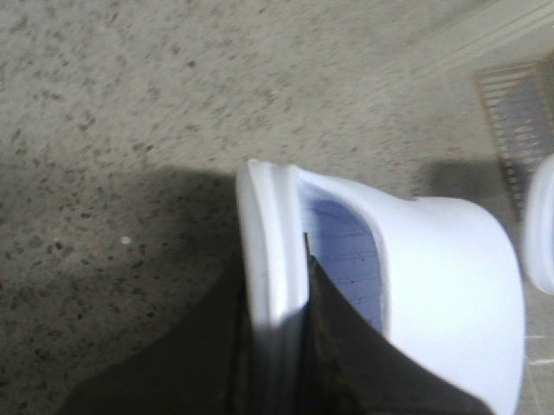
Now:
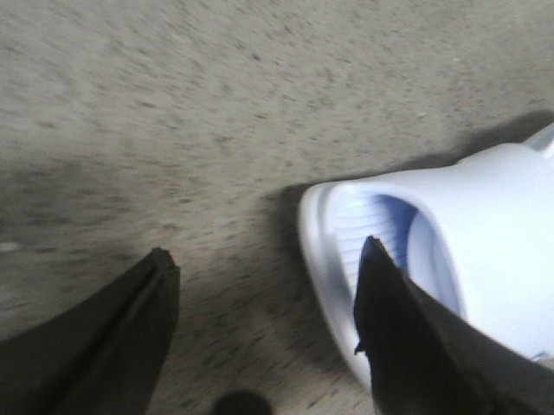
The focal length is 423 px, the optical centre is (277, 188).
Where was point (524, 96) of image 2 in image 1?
[443, 143]
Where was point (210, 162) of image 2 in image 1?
[126, 174]
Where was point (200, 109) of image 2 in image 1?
[120, 111]
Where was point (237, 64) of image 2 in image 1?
[169, 68]
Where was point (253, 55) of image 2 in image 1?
[187, 62]
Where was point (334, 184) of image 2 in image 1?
moved
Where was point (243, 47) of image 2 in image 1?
[177, 52]
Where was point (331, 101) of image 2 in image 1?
[268, 123]
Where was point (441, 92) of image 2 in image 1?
[373, 129]
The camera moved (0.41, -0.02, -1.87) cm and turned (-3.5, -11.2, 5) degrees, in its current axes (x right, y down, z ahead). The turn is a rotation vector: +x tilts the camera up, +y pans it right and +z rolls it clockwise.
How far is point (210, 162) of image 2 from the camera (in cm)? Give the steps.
In image 1: (126, 174)
Lens distortion: small
Without the rotation = (126, 174) rotated by (3.5, 11.2, -5) degrees = (212, 158)
Parallax in y = 158 - 162 = -4 px, too small to triangulate
Estimated depth ~ 17.6 cm
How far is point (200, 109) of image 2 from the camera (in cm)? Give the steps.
In image 1: (120, 111)
Lens distortion: small
Without the rotation = (120, 111) rotated by (3.5, 11.2, -5) degrees = (201, 99)
Parallax in y = 99 - 109 = -10 px
Pixels from centre = 99 - 188 = -89 px
Depth = (focal length * move down - pixels from centre * move ahead) / parallax = (423 * (-0.02) - (-89) * (-1.87)) / (-10) = (-8.46 - 166.43) / (-10) = -174.89 / (-10) = 17.5 cm
